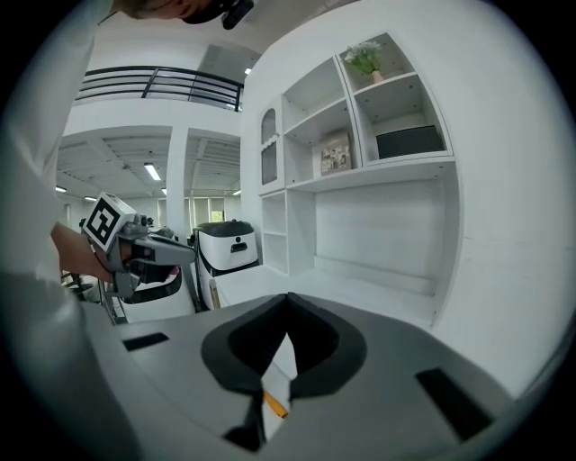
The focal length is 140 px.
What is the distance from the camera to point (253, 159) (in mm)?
1434

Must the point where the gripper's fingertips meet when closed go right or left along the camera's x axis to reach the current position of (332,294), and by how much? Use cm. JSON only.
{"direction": "right", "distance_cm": 20.1}

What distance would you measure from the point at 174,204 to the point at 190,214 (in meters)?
4.698

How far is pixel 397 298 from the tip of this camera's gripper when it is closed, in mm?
606

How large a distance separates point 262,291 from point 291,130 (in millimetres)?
841

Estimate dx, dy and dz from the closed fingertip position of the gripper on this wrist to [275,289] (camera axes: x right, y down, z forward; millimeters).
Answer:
(-56, 246, 524)

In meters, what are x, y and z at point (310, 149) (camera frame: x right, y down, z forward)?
(0.140, -0.525, 0.813)

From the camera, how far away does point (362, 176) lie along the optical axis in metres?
0.467

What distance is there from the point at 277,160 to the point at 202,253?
39.73 inches

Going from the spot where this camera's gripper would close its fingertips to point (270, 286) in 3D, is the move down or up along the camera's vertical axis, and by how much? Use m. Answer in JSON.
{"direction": "down", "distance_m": 0.244}

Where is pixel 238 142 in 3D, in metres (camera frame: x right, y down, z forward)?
(-0.791, -1.366, 1.874)

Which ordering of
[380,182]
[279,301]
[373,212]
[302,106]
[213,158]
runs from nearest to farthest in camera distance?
[279,301] → [380,182] → [373,212] → [302,106] → [213,158]

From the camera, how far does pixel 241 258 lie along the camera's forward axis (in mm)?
1184

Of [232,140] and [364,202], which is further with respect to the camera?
[232,140]

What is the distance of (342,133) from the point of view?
582mm

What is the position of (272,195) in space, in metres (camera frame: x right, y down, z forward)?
(-0.101, -0.202, 0.815)

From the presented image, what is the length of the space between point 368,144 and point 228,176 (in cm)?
428.7

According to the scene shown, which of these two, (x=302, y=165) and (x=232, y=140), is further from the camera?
(x=232, y=140)

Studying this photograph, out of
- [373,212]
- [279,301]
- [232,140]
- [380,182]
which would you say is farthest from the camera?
[232,140]

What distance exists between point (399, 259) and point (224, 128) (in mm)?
2369

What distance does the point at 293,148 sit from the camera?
0.722m

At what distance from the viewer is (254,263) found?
1314 mm

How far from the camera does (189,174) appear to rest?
3.087m

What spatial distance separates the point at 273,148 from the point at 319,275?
805 millimetres

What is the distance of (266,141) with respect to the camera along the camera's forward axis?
30.75 inches

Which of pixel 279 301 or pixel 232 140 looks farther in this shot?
pixel 232 140

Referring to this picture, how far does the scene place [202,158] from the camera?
2.441 m
